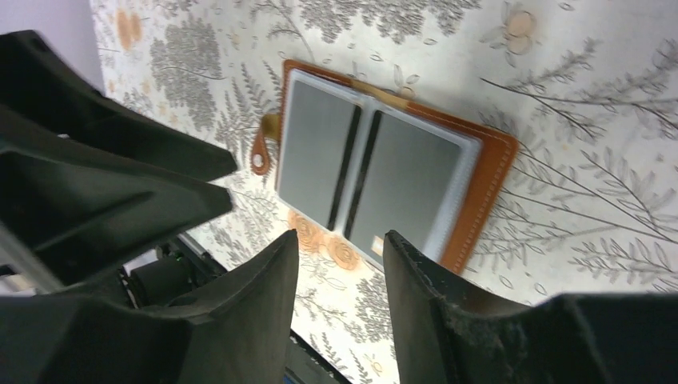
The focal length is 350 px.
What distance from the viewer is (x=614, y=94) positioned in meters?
0.126

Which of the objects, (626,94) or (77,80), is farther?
(77,80)

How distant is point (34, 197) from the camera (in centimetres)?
14.3

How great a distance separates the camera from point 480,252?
177mm

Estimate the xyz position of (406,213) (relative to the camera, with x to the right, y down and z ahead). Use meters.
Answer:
(0.034, 0.009, 0.186)

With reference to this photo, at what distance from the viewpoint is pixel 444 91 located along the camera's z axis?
0.169 meters

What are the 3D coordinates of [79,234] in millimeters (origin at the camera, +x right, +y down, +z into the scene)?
(-119, 18, 154)

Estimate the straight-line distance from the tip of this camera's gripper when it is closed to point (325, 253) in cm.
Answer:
11.7

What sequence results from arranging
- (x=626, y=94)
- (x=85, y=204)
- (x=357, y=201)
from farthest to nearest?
(x=357, y=201), (x=85, y=204), (x=626, y=94)

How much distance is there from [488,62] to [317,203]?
0.431 ft

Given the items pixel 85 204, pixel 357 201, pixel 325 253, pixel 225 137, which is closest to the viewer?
pixel 85 204

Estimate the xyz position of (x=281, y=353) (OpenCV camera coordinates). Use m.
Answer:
(-0.018, 0.047, 0.103)

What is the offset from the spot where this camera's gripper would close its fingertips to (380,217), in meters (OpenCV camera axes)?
(0.023, -0.006, 0.050)

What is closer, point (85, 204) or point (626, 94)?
point (626, 94)

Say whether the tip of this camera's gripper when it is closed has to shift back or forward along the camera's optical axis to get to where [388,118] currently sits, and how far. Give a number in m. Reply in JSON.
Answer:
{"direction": "forward", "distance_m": 0.031}

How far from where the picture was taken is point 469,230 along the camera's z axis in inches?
6.65

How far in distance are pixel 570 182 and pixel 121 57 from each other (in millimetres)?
521

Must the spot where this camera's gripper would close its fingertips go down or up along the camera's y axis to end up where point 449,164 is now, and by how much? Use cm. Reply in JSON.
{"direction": "up", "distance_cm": 3.3}

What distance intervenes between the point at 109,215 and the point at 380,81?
0.149 meters

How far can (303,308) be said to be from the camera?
0.303 m

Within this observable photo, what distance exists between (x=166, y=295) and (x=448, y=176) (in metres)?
0.382

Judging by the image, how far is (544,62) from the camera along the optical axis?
13.8 centimetres

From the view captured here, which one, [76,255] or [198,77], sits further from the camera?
[198,77]

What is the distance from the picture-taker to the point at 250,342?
70 millimetres

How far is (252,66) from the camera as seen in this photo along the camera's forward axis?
266 mm

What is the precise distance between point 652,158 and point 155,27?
425 millimetres
